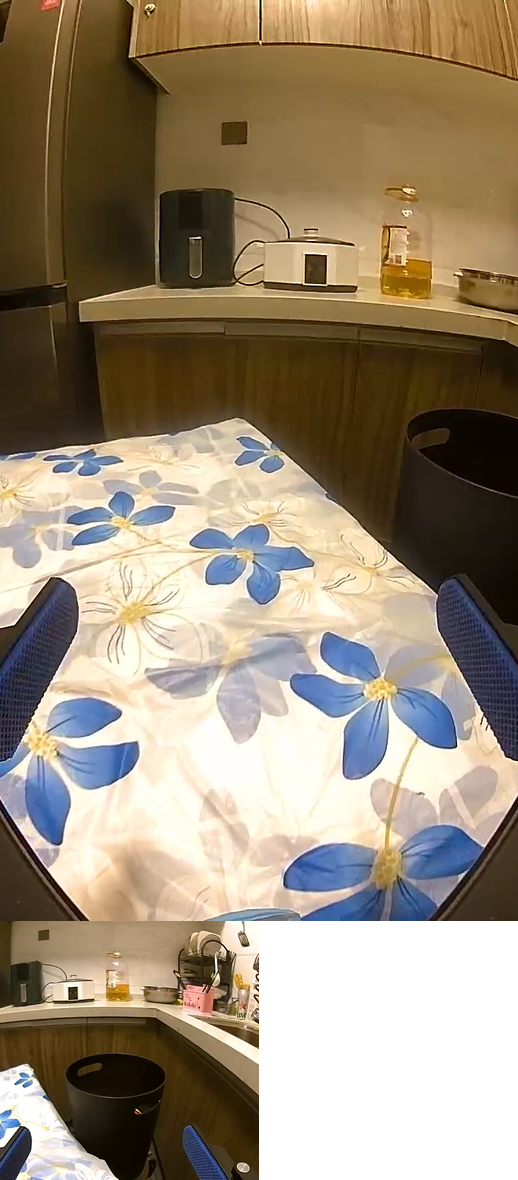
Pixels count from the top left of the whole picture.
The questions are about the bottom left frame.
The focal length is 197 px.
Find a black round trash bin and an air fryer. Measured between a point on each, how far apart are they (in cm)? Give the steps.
Black round trash bin: at (115, 1105), depth ~ 33.8 cm
Air fryer: at (26, 982), depth ~ 109.6 cm
Gap in the image plane ~ 84.1 cm
Depth gap = 109.6 - 33.8 = 75.8 cm
Total distance = sqrt(gap in the image plane**2 + depth gap**2) = sqrt(84.1**2 + 75.8**2) = 113.2 cm
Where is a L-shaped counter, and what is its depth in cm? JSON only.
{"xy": [142, 1006], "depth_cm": 93.1}
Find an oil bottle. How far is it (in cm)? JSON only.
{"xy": [117, 977], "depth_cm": 114.0}
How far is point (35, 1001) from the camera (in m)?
1.163
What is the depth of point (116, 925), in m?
1.155
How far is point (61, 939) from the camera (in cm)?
118.1
